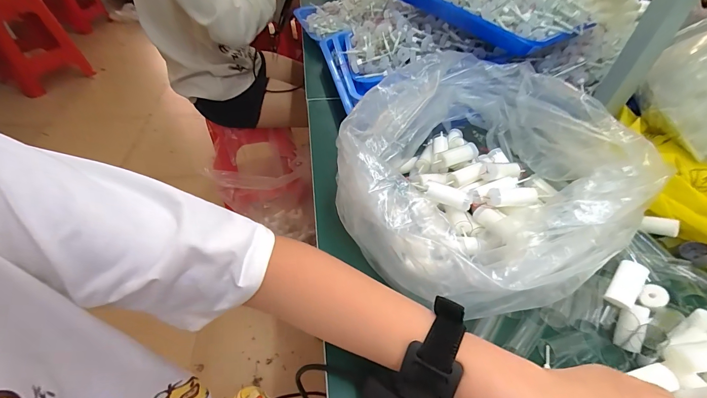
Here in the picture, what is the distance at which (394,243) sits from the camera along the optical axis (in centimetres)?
31.8

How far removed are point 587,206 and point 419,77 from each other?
23.4cm

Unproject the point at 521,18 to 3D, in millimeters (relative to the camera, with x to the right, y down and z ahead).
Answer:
(237, -254, 461)

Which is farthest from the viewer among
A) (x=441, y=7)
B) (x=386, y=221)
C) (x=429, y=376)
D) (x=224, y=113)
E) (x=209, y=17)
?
(x=224, y=113)

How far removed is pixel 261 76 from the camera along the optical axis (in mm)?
1034

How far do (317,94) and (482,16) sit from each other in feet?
0.981

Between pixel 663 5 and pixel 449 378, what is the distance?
0.497m

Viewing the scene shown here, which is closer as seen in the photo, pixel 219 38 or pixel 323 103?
pixel 323 103

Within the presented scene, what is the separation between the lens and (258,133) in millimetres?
1125

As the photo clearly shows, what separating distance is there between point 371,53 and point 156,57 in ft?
7.839

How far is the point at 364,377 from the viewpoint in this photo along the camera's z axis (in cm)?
25.5

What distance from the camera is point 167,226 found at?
23.1 cm

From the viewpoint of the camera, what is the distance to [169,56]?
897mm

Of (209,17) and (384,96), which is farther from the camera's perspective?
(209,17)

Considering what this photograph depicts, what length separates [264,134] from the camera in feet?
3.689

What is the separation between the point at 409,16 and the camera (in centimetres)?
57.7

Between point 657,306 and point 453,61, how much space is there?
1.119ft

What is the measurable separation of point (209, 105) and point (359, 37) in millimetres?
588

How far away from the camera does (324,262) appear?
0.894ft

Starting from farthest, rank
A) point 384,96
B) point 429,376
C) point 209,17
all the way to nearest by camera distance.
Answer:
point 209,17 > point 384,96 > point 429,376

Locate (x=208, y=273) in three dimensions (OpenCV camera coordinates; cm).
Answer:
(-10.8, 5.5, 24.4)

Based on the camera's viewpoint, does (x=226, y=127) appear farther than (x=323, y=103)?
Yes

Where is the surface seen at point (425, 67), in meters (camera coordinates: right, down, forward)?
(0.089, -0.165, 0.409)
